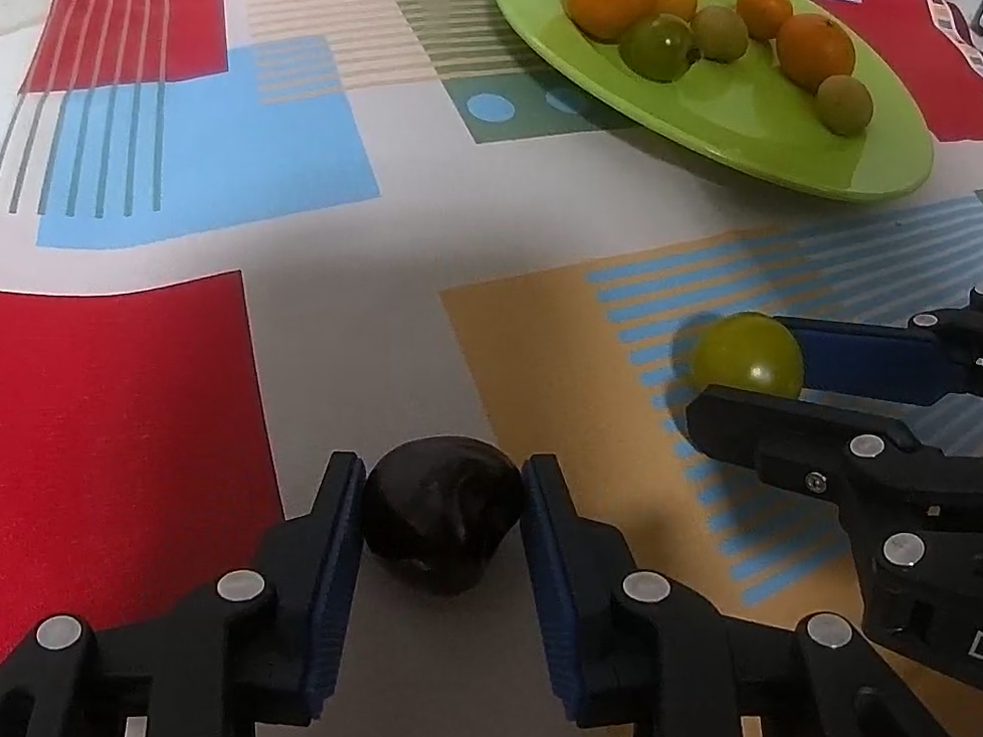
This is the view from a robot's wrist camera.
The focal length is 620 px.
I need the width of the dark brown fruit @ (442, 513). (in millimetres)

27mm

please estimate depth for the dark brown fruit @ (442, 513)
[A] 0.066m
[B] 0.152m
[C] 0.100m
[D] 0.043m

[C]

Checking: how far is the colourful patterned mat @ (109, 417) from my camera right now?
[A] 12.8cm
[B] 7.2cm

[A]

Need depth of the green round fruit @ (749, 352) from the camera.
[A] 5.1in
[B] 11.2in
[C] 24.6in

[A]

